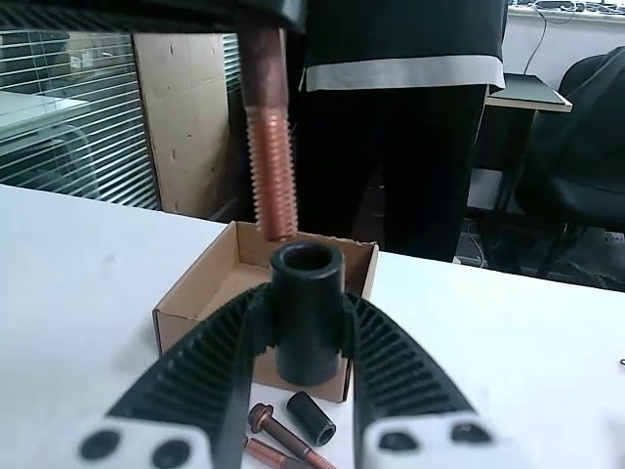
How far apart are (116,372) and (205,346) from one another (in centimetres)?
27.6

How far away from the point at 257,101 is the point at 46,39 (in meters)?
0.957

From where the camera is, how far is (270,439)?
293 mm

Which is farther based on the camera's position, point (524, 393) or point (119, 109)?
point (119, 109)

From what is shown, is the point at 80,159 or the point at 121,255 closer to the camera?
the point at 121,255

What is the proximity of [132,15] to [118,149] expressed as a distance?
106.0cm

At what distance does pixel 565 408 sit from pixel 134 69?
42.27 inches

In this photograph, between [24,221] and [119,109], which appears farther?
[119,109]

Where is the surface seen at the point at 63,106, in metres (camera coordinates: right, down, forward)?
(-0.522, -0.261, 0.895)

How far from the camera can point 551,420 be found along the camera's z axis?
1.053 feet

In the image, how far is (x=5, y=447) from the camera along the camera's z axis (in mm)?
274

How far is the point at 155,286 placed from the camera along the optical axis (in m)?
0.432

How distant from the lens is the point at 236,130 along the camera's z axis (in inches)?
59.98

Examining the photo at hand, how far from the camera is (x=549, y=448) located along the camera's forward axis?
300 mm

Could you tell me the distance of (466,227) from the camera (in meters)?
1.951

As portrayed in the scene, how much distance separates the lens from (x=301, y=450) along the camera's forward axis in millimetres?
277

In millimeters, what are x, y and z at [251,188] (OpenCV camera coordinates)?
(-273, -181, 1707)

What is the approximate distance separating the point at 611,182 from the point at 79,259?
1.675 meters

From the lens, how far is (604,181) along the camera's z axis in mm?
1548

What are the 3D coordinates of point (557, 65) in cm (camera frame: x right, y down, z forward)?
(86.2, -61.8, 161.8)

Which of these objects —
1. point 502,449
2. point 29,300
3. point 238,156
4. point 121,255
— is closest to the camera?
point 502,449

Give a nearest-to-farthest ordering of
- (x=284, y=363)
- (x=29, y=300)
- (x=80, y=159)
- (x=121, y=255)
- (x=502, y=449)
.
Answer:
(x=502, y=449), (x=284, y=363), (x=29, y=300), (x=121, y=255), (x=80, y=159)

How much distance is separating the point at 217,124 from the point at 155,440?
1398mm
